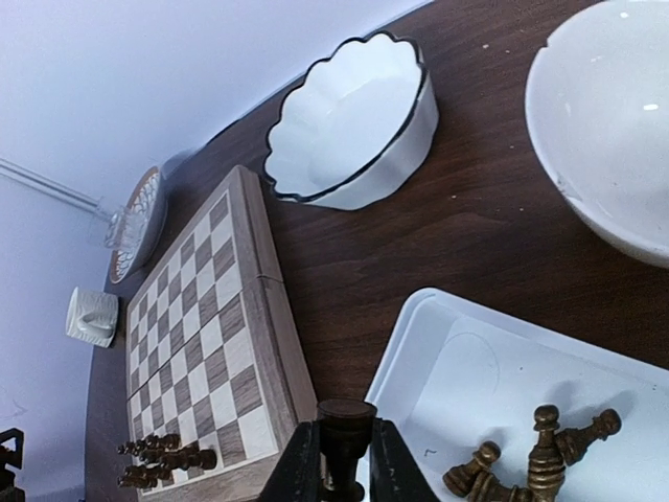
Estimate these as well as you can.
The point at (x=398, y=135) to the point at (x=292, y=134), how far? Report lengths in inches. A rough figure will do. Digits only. 5
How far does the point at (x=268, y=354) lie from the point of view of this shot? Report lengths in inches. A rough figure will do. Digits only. 9
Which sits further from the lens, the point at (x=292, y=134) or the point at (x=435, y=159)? point at (x=292, y=134)
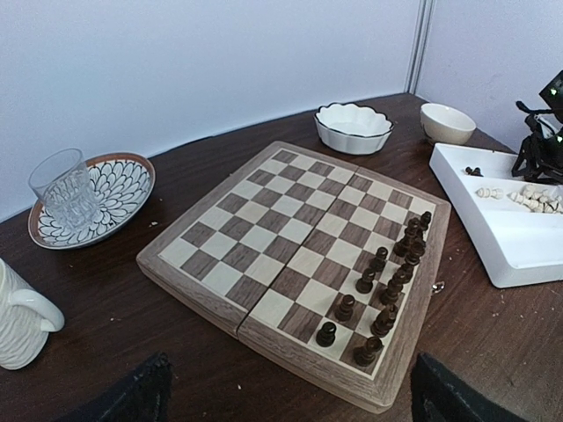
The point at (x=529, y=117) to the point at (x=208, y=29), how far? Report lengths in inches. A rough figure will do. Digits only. 24
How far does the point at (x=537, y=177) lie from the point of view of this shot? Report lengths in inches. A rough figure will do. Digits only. 17
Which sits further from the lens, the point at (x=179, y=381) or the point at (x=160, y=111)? point at (x=160, y=111)
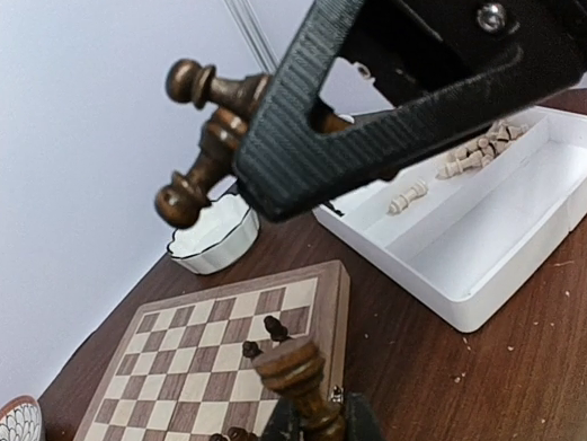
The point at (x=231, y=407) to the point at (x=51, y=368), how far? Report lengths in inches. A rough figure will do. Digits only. 16
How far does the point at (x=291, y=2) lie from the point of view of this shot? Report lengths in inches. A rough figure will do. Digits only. 27
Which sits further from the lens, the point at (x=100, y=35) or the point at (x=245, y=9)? point at (x=245, y=9)
